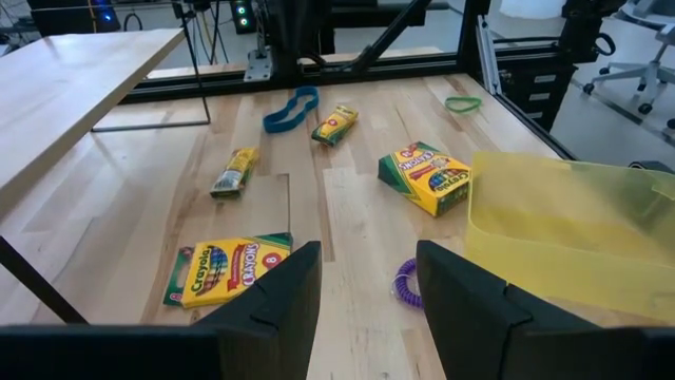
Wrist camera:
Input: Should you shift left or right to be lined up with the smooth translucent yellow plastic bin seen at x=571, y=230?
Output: Right.
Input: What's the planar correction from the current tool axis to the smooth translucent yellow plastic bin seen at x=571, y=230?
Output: Right 23.1 centimetres; down 10.3 centimetres.
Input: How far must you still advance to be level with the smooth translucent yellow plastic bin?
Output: Around 22.5 centimetres.
